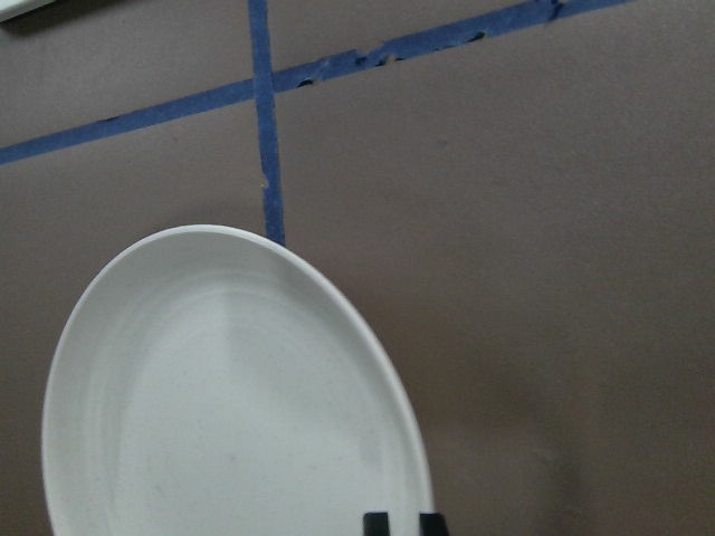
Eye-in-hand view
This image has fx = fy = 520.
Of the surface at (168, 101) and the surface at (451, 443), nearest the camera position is the surface at (451, 443).
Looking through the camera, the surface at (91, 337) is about 25 centimetres away.
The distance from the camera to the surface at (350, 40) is 22 centimetres.
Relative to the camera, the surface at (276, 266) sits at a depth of 21 centimetres.
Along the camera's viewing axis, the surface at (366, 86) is 22 centimetres out.
